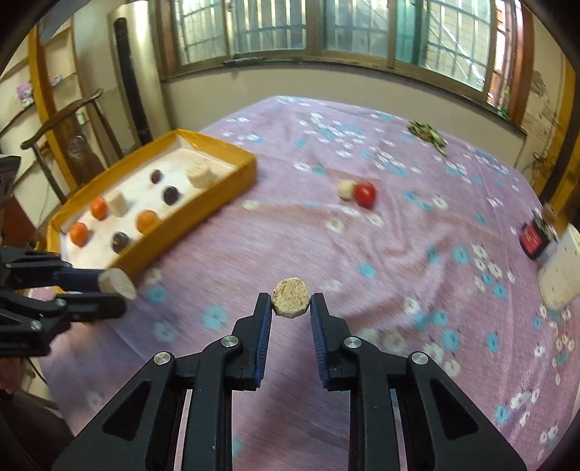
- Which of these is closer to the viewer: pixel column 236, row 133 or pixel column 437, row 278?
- pixel column 437, row 278
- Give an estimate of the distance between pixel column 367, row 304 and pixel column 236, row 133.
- 16.8 in
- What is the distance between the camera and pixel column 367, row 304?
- 7.1 in
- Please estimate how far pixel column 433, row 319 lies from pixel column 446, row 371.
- 2.1 in
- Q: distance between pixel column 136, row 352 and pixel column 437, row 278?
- 11.9 in
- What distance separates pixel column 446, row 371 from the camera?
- 5.2 in
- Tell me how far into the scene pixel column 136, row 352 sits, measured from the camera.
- 6.0 in
